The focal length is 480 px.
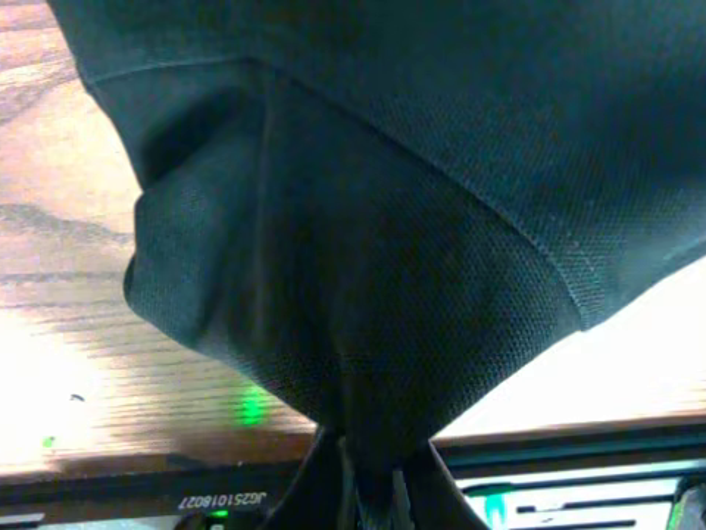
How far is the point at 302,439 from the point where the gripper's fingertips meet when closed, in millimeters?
165

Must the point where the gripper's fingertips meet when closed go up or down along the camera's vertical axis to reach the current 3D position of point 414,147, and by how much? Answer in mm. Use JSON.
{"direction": "up", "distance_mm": 70}

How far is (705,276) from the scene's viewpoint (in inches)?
7.27

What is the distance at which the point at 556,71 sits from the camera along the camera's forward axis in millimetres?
147

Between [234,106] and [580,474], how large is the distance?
8.87 inches

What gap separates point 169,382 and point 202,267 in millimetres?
89

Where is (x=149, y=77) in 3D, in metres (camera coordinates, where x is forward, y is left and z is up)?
(0.155, 0.065, 0.060)

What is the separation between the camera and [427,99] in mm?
147

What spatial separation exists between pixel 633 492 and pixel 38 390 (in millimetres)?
297

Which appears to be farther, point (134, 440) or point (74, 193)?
point (134, 440)

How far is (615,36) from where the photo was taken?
0.143 metres

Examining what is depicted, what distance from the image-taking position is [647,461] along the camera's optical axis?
0.222 metres

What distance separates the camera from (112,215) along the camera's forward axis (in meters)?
0.184

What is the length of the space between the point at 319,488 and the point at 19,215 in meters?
0.180

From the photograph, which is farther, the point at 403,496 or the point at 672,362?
the point at 672,362

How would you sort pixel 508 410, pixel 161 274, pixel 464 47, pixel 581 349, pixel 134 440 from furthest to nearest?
pixel 134 440 > pixel 508 410 > pixel 581 349 > pixel 161 274 > pixel 464 47

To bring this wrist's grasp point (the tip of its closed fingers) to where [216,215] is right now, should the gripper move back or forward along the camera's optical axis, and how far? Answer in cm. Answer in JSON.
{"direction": "forward", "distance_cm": 6.9}

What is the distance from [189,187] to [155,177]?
1.5 cm

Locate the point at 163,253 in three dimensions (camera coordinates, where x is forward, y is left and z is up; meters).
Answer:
(0.169, 0.066, 0.004)

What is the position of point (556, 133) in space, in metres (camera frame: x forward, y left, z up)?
(0.149, -0.065, 0.042)

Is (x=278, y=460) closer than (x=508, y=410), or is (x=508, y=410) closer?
(x=508, y=410)

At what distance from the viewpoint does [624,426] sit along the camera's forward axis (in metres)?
0.230

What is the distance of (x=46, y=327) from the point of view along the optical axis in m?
0.215

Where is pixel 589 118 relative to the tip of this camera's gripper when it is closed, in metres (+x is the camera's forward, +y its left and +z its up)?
(0.055, -0.073, 0.081)

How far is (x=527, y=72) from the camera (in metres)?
0.147

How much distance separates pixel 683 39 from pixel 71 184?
0.213m

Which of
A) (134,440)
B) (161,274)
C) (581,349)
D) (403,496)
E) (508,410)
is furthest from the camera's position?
(134,440)
